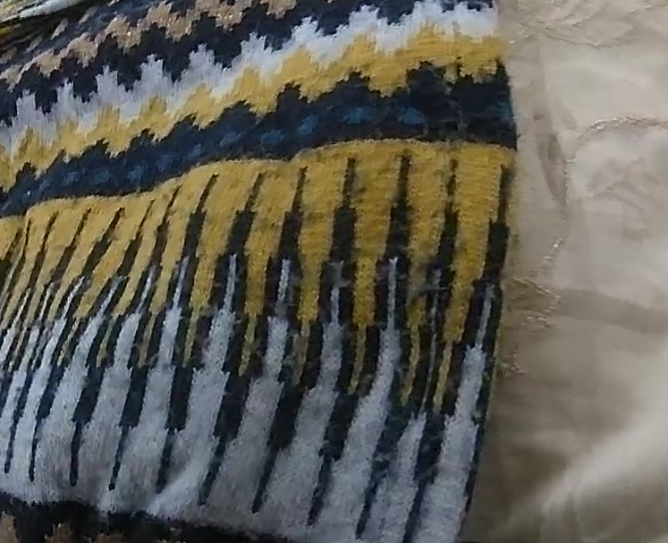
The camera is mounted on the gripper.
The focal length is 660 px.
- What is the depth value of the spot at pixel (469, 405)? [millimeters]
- The distance between the lens and the spot at pixel (469, 405) is 122 millimeters.
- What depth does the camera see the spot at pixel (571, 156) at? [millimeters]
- The spot at pixel (571, 156) appears at a camera distance of 148 millimeters.
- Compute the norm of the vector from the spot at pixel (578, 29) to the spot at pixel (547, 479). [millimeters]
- Measured in 3D, the distance from the spot at pixel (578, 29) to the spot at pixel (547, 479) is 114 millimeters.
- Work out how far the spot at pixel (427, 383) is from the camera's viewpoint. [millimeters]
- The spot at pixel (427, 383) lies at roughly 126 millimeters from the camera.
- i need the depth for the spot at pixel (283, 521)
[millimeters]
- By my estimate, the spot at pixel (283, 521) is 122 millimeters from the camera.
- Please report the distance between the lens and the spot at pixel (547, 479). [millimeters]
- From the lens, the spot at pixel (547, 479) is about 121 millimeters away.
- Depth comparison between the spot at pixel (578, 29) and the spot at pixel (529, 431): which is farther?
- In terms of distance to the camera, between the spot at pixel (578, 29) and the spot at pixel (529, 431) the larger belongs to the spot at pixel (578, 29).
